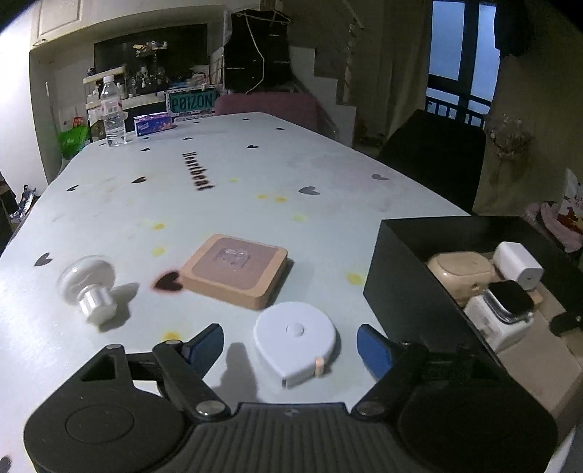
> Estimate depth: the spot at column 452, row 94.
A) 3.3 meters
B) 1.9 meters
B
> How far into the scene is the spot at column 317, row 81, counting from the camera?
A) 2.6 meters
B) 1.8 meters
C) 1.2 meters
B
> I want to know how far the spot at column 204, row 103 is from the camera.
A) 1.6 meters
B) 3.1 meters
A
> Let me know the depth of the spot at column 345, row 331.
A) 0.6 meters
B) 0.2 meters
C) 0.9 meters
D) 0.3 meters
B
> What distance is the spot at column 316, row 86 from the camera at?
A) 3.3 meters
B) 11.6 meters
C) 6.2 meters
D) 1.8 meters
D
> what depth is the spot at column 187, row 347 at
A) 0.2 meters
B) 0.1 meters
B
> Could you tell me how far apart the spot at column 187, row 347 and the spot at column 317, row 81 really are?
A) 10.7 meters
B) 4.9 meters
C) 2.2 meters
C
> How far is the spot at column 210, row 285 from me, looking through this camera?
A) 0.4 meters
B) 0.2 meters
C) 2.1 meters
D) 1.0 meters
B
